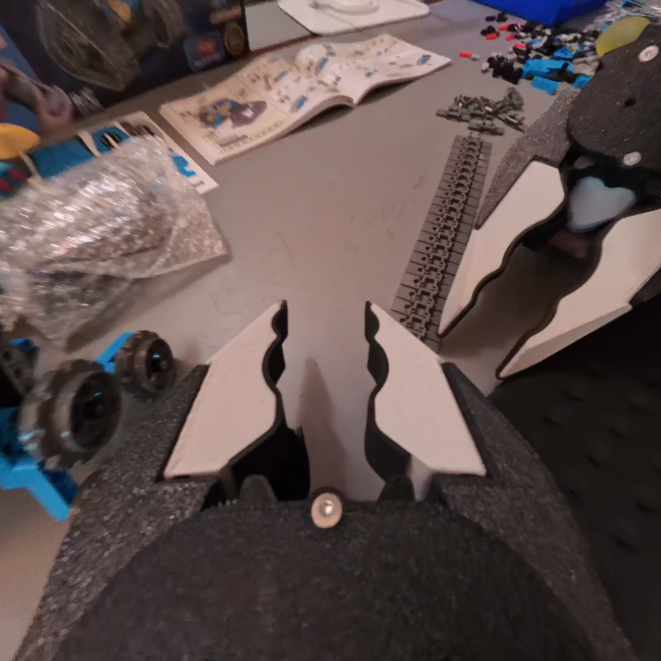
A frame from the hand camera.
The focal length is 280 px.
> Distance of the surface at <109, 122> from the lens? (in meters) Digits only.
0.305
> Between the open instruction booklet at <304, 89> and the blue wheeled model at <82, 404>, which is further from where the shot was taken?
open instruction booklet
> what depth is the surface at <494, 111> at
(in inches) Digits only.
12.6
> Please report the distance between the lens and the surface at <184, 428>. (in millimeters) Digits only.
71
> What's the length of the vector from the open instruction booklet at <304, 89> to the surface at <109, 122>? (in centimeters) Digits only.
21.7
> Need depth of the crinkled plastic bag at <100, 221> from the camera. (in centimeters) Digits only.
17.4
